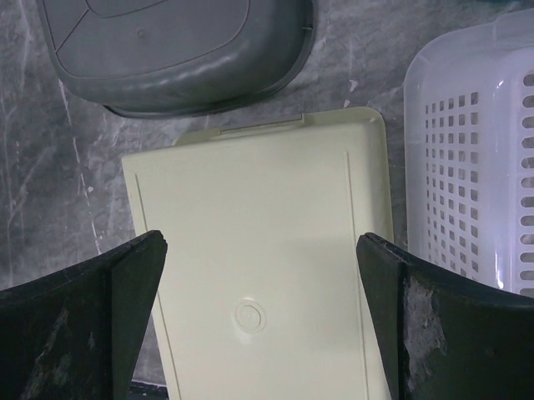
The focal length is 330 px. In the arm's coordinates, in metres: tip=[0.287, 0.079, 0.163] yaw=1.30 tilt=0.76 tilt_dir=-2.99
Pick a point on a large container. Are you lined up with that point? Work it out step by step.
Large container: pixel (470, 82)
Spot straight below the gripper: (308, 202)
Gap right in the picture ≈ 0.084 m
Gap up in the picture ≈ 0.070 m
Picture right, in the arm's axes = (cos(yaw), sin(yaw)) = (cos(1.30), sin(1.30)) = (0.267, 0.964)
Picture up, in the arm's axes = (-sin(yaw), cos(yaw)) = (-0.964, 0.267)
Move = gap right × picture right + gap up × picture up = 0.084 × (0.267, 0.964) + 0.070 × (-0.964, 0.267) = (-0.045, 0.100) m
New position = tip + move = (0.287, 0.079) + (-0.045, 0.100) = (0.242, 0.179) m
Length of the move = √((-0.045)² + 0.100²) = 0.110 m
Lined up (within 0.02 m)? 0.110 ≥ 0.02, so no
